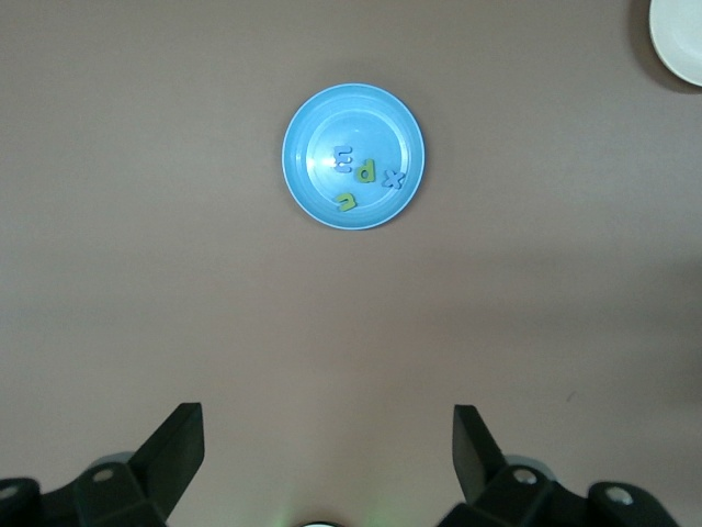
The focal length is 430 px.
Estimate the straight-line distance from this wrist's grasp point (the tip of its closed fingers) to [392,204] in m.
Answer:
0.47

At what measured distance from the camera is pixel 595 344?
635 mm

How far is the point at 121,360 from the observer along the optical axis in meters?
0.69

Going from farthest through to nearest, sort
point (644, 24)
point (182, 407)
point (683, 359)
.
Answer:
point (683, 359) > point (644, 24) > point (182, 407)

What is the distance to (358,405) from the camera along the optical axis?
677 mm

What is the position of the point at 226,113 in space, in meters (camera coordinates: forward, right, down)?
(0.617, -0.186, -0.225)

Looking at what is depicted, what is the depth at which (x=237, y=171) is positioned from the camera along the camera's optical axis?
62.9 cm

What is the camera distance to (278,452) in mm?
701

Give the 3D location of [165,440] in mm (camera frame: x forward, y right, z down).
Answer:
(122, -55, 50)

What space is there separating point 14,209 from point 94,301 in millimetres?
187

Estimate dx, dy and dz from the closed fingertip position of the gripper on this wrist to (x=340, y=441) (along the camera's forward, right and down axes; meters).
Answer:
(0.526, -0.012, 0.220)

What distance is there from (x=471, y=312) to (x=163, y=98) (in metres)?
0.55

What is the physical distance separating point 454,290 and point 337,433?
0.30 m

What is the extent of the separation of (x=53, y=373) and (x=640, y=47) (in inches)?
39.97

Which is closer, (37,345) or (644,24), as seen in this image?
(644,24)

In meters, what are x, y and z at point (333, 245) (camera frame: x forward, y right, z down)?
(0.638, -0.031, -0.034)

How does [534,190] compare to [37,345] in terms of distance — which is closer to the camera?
[534,190]

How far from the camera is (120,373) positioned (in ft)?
2.29

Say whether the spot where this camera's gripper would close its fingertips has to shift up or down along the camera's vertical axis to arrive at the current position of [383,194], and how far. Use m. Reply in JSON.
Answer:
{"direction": "up", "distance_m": 0.168}

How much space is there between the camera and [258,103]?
24.06 inches

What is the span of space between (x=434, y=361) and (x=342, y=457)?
8.74 inches

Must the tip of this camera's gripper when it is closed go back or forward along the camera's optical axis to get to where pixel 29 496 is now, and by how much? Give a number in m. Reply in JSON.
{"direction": "back", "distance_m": 0.067}

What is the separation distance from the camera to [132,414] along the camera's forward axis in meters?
0.71

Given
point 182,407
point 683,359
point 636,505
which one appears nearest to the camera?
point 636,505

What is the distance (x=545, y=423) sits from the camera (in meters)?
0.66

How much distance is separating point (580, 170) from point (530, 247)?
0.415 feet

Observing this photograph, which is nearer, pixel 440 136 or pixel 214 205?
pixel 440 136
